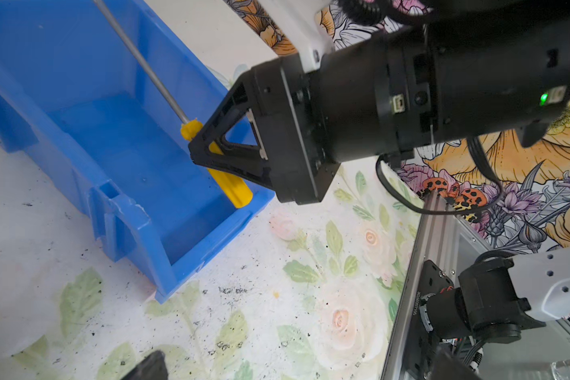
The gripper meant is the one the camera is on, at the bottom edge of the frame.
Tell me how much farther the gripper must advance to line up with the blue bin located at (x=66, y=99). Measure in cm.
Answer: Close to 24.3 centimetres.
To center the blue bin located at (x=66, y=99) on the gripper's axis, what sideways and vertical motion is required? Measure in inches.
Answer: Aligning the claw with the blue bin located at (x=66, y=99) in the tool frame takes 9.5 inches left and 2.4 inches up.
